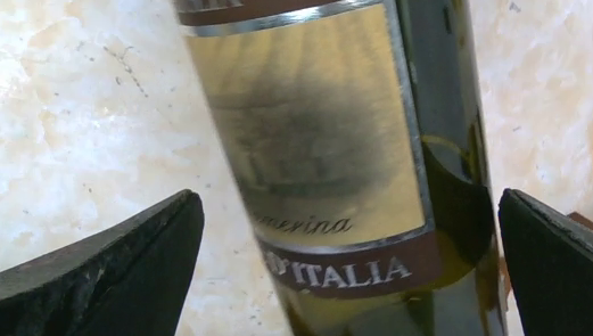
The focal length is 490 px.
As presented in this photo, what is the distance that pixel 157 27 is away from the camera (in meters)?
0.262

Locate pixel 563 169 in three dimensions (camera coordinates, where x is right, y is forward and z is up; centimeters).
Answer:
(22.0, 38.1, -0.2)

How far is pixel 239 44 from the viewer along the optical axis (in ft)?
0.340

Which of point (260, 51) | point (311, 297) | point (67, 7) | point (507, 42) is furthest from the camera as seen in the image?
point (507, 42)

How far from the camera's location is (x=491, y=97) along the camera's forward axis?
33.4 cm

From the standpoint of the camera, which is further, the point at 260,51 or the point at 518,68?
the point at 518,68

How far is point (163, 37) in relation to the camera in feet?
0.869

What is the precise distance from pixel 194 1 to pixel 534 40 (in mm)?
296

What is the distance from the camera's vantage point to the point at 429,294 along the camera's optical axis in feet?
0.413

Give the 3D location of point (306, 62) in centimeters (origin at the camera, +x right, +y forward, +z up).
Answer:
(0.2, 10.1, 2.2)

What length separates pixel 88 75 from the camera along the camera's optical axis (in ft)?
0.864

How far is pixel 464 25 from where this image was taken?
11.3 centimetres

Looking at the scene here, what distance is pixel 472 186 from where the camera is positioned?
0.406 ft

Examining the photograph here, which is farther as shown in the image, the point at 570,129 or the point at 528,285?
the point at 570,129

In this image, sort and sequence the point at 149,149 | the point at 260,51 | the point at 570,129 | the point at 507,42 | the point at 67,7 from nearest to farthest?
the point at 260,51 → the point at 67,7 → the point at 149,149 → the point at 507,42 → the point at 570,129

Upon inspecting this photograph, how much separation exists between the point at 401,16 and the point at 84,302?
3.11 inches

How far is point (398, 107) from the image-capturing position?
10.7 centimetres

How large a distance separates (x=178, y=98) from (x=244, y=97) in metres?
0.178

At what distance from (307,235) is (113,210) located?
0.202 m

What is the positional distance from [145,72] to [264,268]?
5.82 inches

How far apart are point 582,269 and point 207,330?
29.1 cm

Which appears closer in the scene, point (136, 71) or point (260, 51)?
point (260, 51)

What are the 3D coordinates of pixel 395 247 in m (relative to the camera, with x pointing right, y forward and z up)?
(0.025, 0.121, -0.020)
